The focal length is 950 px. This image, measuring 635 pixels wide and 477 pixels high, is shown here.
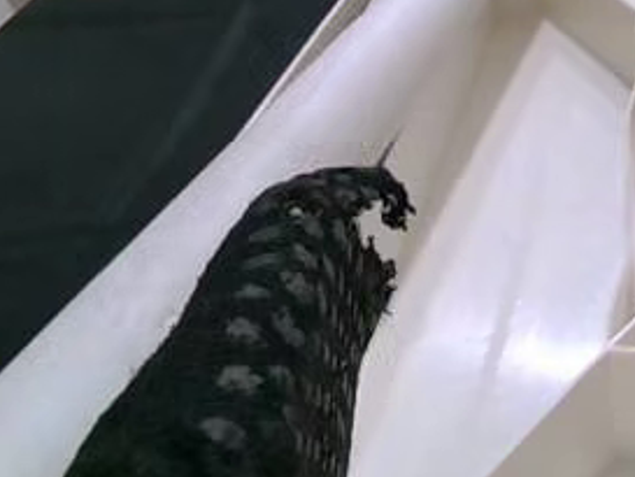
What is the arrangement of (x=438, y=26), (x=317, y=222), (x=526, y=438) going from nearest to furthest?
(x=317, y=222) < (x=526, y=438) < (x=438, y=26)

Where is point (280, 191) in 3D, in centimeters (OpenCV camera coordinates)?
(-0.3, -0.5, 9.5)

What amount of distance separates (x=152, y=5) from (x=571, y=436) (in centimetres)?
35.8

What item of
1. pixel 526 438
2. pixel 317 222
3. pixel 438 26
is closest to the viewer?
pixel 317 222

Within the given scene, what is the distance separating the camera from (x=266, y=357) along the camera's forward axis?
2.78 inches

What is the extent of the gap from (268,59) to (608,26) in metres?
0.147

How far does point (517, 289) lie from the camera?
22.7 cm

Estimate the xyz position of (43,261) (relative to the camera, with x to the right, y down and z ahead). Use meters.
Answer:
(-0.083, 0.006, 0.312)

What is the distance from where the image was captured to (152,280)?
0.179 metres

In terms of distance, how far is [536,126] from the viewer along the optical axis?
28.2cm

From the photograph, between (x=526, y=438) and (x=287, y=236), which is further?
(x=526, y=438)

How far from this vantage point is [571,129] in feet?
0.905

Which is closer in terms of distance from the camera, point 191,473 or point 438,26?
point 191,473

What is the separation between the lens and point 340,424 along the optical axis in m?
0.081

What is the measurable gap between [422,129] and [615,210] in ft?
0.200

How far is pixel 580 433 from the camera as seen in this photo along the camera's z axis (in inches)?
6.97

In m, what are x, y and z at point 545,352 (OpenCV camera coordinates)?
(0.051, 0.025, 0.208)

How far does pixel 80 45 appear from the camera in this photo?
0.451 metres

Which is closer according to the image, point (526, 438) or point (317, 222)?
point (317, 222)

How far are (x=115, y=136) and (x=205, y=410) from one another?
1.034 ft

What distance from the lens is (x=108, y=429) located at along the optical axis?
67 mm
